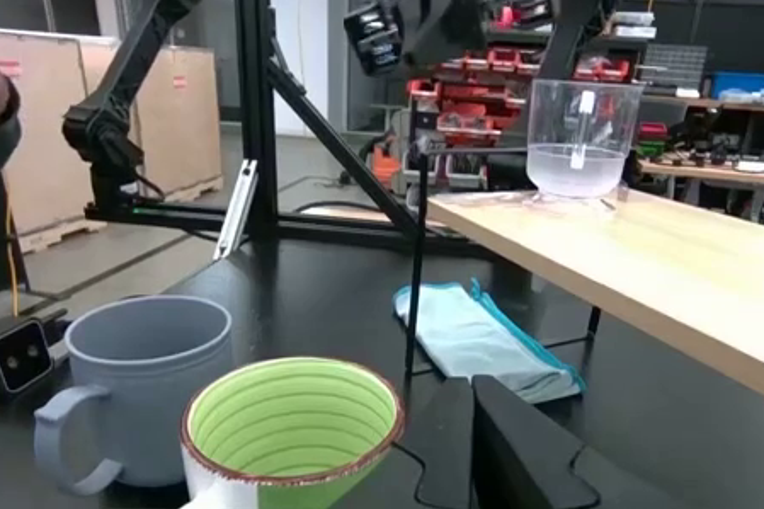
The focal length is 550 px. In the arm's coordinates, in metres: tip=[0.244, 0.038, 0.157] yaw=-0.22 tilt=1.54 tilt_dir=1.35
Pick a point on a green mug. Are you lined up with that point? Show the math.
Green mug: at (293, 433)
Spot straight below the gripper: below the picture
Offset right in the picture ≈ -0.064 m
Offset up in the picture ≈ 0.128 m
Picture right, in the arm's axes = (cos(yaw), sin(yaw)) = (cos(-0.22), sin(-0.22)) = (0.976, -0.218)
Picture up, in the arm's axes = (-sin(yaw), cos(yaw)) = (0.218, 0.976)
Move = offset right × picture right + offset up × picture up = -0.064 × (0.976, -0.218) + 0.128 × (0.218, 0.976) = (-0.035, 0.139) m
Goal = tip + move = (0.244, 0.038) + (-0.035, 0.139) = (0.209, 0.177) m
Length of the move = √((-0.035)² + 0.139²) = 0.143 m
Lined up (within 0.02 m)? 0.143 ≥ 0.02, so no
